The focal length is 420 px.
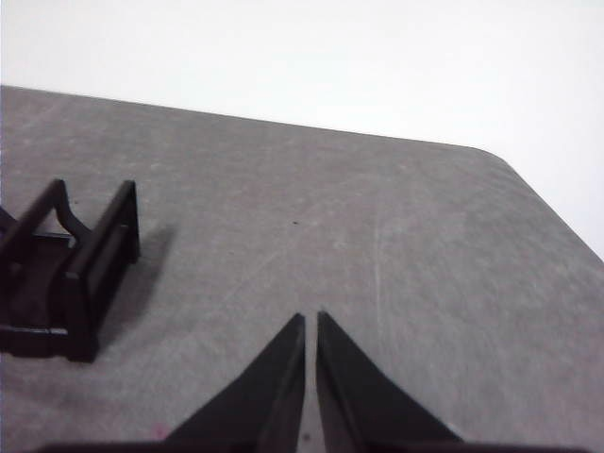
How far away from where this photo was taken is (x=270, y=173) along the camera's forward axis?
0.555 metres

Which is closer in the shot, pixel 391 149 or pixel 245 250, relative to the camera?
pixel 245 250

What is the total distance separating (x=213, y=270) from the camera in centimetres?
38.4

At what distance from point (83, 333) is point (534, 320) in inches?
14.93

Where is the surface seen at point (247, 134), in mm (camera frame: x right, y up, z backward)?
(-93, 138, -644)

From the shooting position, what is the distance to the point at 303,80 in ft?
2.214

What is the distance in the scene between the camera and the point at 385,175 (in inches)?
24.00

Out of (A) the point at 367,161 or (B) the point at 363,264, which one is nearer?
(B) the point at 363,264

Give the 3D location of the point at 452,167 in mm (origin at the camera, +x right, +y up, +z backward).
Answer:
(226, 91, -675)

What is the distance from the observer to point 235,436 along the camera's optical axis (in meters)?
0.067

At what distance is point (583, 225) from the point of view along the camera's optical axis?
83.8 cm

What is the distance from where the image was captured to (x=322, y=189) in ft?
1.778

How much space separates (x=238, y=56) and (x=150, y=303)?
444 millimetres

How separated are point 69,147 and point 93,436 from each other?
387 millimetres

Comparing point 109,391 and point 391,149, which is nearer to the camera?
point 109,391

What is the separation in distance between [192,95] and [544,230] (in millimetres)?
547

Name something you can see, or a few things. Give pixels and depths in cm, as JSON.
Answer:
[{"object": "rack", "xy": [71, 274], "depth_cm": 24.9}]

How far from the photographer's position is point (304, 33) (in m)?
0.637
